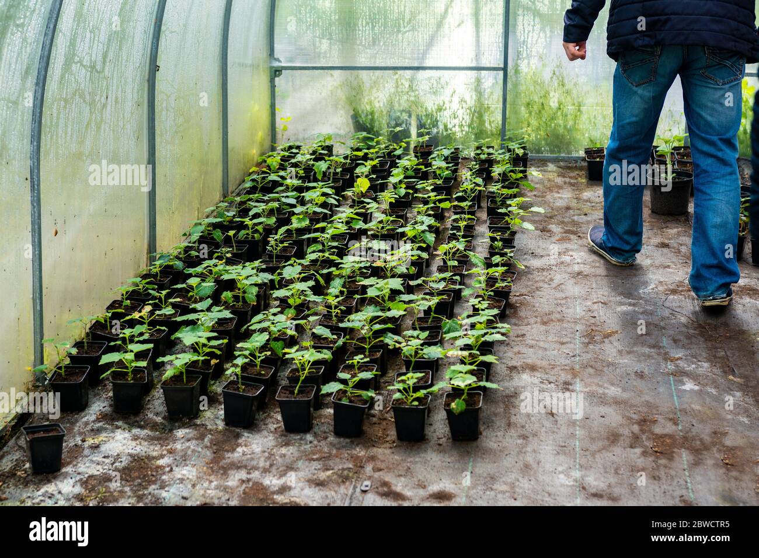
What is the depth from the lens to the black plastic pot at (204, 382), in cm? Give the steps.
Opposite edges: (203, 364), (203, 395)
Real span parallel to the image plane ≈ 13.6 cm
Apparent span = 395 − 364 = 31 px
Focal length ≈ 810 px
Depth = focal length × real span / apparent span = 810 × 13.6 / 31 = 355.4 cm
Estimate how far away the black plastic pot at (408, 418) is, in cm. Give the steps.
Opposite edges: (421, 398), (421, 441)
Real span parallel to the image plane ≈ 16.7 cm
Apparent span = 441 − 398 = 43 px
Depth = focal length × real span / apparent span = 810 × 16.7 / 43 = 314.6 cm
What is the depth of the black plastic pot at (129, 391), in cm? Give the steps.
Opposite edges: (134, 368), (134, 414)
Real span parallel to the image plane ≈ 19.6 cm
Apparent span = 414 − 368 = 46 px
Depth = focal length × real span / apparent span = 810 × 19.6 / 46 = 345.1 cm
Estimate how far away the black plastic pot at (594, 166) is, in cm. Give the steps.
Opposite edges: (594, 155), (594, 181)
Real span parallel to the image plane ≈ 21.1 cm
Apparent span = 181 − 155 = 26 px
Depth = focal length × real span / apparent span = 810 × 21.1 / 26 = 657.3 cm
